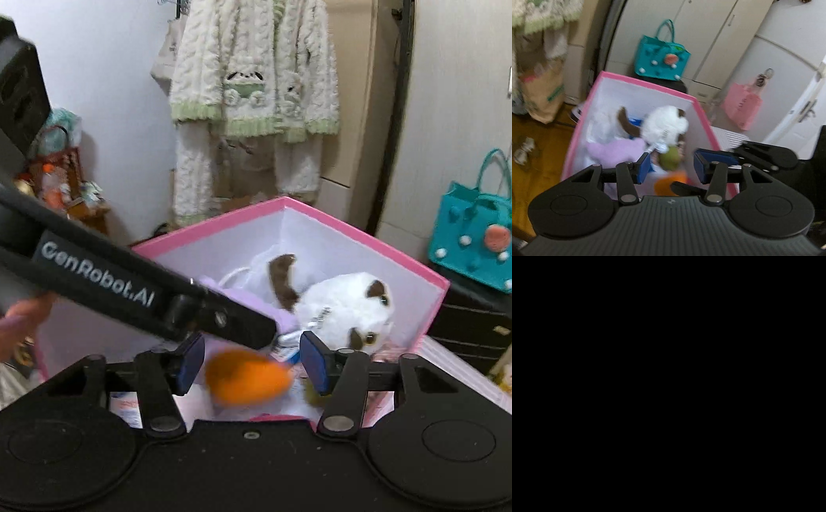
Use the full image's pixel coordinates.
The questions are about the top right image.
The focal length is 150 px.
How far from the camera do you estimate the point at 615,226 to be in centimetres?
3.9

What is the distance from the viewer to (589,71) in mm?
1046

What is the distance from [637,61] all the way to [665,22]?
1.013ft

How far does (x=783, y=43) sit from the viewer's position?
2.436 ft

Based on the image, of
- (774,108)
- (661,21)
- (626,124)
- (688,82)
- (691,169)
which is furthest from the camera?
(688,82)

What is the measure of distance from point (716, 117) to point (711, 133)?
113.1 cm

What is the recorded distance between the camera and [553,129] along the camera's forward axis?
839mm

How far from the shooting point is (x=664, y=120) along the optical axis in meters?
0.244

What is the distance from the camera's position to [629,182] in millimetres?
78

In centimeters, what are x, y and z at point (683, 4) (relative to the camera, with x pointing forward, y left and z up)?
(69.2, -8.0, 72.3)

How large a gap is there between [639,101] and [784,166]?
27.5 centimetres

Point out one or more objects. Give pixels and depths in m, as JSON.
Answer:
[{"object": "lilac plush", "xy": [616, 149], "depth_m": 0.203}]

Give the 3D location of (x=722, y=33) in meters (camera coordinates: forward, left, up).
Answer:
(0.901, -0.386, 0.658)

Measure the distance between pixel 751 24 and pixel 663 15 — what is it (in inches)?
29.18

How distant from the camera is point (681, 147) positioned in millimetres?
304

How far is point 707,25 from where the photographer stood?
838mm

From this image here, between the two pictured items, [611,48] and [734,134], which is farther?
[611,48]

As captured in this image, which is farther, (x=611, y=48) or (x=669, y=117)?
(x=611, y=48)
